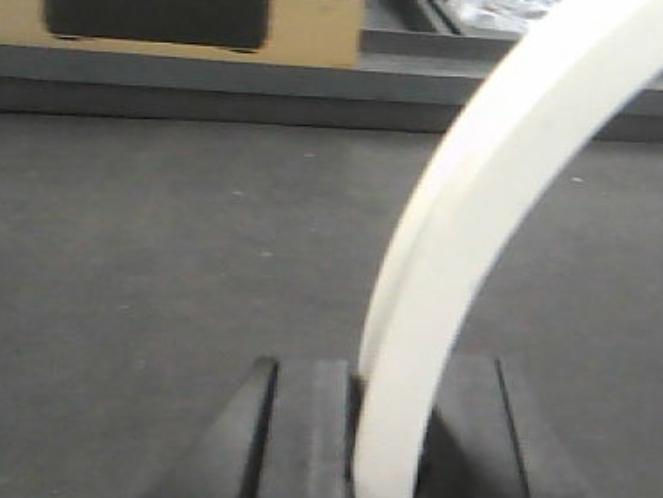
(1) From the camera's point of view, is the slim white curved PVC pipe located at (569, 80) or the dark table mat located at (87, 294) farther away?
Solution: The dark table mat is more distant.
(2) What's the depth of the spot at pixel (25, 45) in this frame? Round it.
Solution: That's 92 centimeters.
